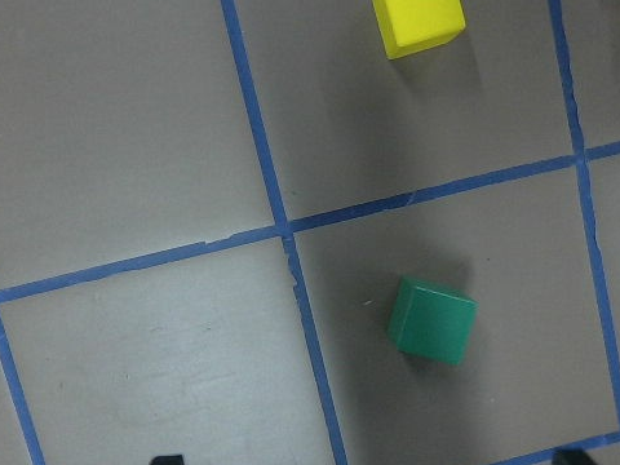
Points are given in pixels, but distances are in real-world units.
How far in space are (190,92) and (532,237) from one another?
0.960 feet

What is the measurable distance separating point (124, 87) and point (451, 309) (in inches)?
11.66

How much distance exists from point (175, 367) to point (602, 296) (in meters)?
0.353

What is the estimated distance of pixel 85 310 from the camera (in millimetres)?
475

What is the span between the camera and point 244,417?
488 millimetres

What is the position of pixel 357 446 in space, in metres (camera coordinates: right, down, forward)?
(0.039, 0.178, 0.493)

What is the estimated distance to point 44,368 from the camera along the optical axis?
1.571 ft

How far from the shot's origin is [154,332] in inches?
18.85

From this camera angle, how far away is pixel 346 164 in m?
0.470

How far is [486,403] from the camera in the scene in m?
0.492

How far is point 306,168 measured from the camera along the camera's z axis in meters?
0.470

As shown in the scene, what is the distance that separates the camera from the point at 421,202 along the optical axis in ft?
1.557

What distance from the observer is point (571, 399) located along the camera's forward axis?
0.494 metres

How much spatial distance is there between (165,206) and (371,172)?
16.3 cm

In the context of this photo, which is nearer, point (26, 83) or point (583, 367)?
point (26, 83)

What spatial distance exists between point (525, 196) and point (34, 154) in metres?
0.384

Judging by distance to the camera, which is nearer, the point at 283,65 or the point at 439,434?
the point at 283,65

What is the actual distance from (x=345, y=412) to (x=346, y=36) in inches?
11.78

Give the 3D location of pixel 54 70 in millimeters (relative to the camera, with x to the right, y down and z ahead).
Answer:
(-192, -122, 457)

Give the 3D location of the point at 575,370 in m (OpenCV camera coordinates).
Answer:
(0.220, 0.114, 0.492)

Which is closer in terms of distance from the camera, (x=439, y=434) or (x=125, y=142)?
(x=125, y=142)
